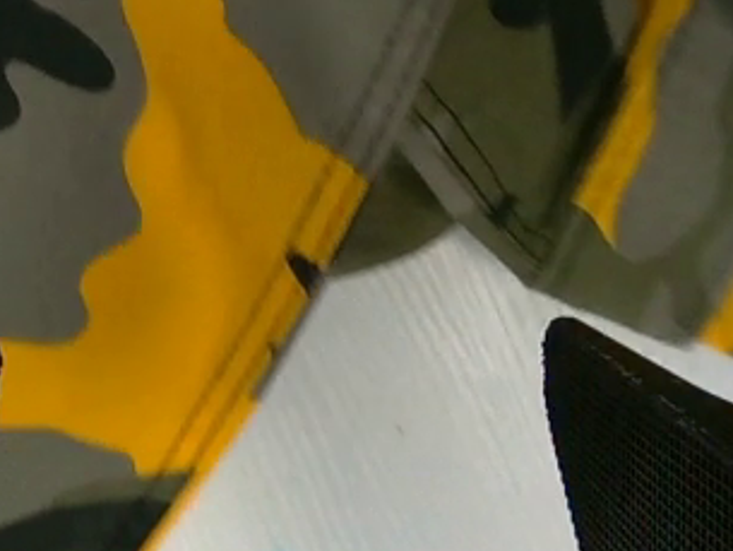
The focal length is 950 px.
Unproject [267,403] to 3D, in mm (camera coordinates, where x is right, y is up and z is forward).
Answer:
(-31, -40, 295)

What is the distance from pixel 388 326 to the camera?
0.30 meters

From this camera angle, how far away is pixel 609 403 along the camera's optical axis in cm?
12.4

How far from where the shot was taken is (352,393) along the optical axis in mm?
299

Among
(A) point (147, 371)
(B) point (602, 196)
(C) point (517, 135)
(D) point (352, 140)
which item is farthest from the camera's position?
(B) point (602, 196)

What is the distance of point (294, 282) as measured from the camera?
0.20 metres

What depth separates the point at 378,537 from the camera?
312mm

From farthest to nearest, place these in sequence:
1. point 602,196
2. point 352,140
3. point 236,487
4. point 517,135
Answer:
point 236,487, point 602,196, point 517,135, point 352,140

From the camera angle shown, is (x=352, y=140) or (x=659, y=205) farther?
(x=659, y=205)

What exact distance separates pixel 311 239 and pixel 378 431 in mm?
121

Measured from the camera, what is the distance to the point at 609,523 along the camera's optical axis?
4.92 inches

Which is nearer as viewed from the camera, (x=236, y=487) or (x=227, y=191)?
(x=227, y=191)

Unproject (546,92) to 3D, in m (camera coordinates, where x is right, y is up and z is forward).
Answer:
(0.045, 0.046, 0.239)

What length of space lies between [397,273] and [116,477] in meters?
0.11

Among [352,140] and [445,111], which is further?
[445,111]

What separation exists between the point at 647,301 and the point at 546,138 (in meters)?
0.07

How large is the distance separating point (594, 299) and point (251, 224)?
11.9 centimetres

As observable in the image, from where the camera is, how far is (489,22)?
0.22 metres

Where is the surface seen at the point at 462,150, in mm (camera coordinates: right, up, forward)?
(23, 31, 233)

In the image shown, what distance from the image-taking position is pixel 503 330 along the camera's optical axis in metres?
0.30

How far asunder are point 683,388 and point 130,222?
13.0 cm

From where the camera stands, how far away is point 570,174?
25.8 centimetres

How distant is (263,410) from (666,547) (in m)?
0.20
